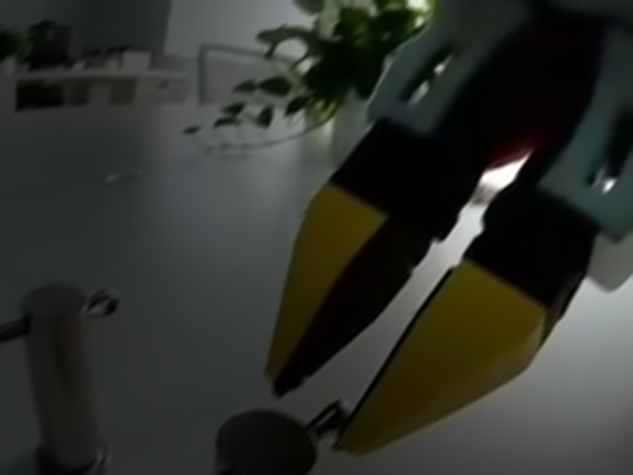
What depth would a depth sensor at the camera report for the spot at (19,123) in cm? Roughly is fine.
approximately 72 centimetres

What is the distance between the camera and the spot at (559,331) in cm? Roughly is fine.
approximately 34 centimetres

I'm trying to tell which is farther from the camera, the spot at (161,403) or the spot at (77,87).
the spot at (77,87)

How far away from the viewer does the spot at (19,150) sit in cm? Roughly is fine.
approximately 53 centimetres

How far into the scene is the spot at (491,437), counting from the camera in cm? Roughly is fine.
approximately 20 centimetres

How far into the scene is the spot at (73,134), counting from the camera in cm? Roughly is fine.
approximately 66 centimetres

